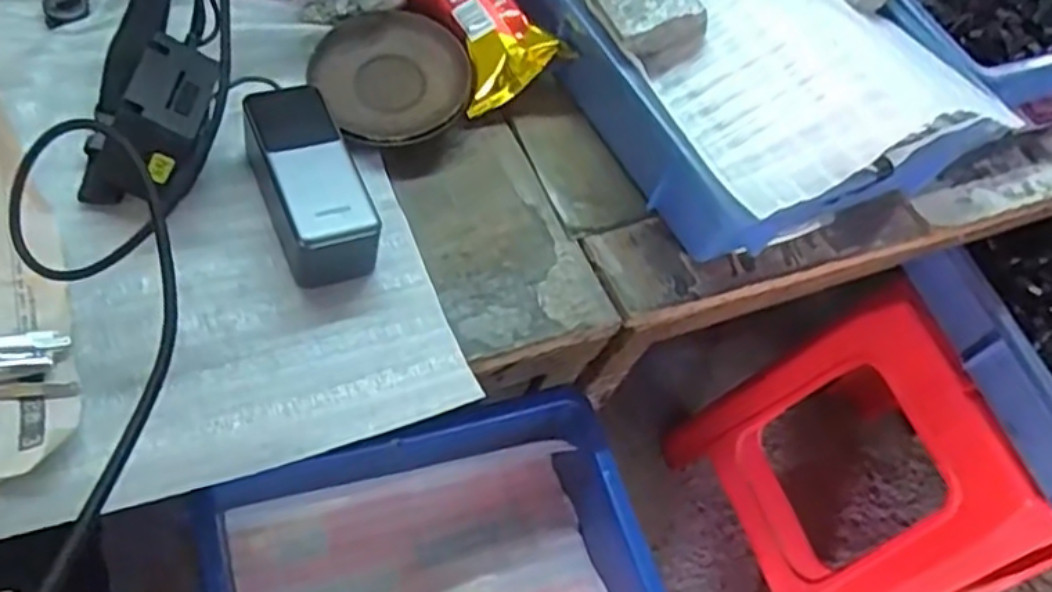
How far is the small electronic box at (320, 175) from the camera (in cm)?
53.7
